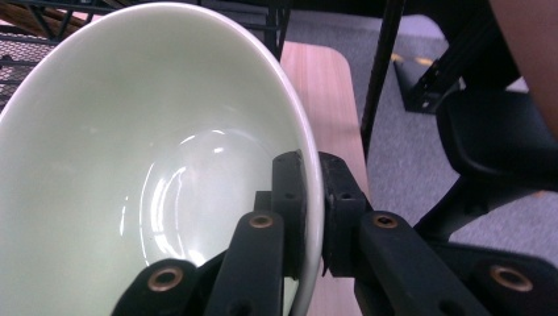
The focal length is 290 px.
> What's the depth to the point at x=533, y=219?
About 98.7 cm from the camera.
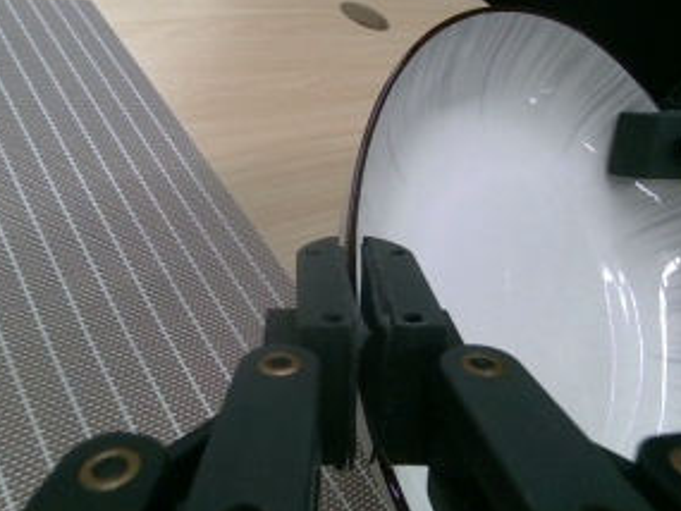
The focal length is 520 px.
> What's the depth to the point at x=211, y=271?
About 22.1 cm from the camera.
